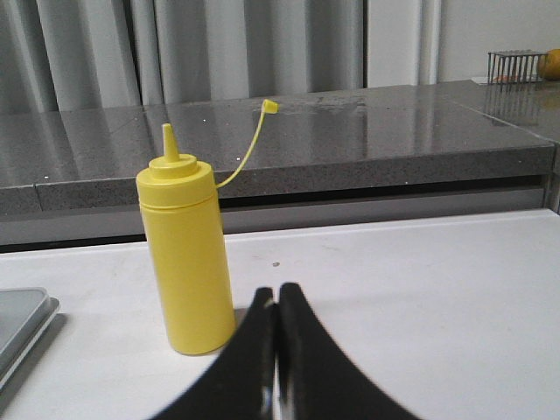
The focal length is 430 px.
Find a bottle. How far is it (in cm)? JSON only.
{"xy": [178, 194], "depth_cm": 32.5}
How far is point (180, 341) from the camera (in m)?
0.383
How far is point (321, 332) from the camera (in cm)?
8.8
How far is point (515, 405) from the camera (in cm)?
31.0
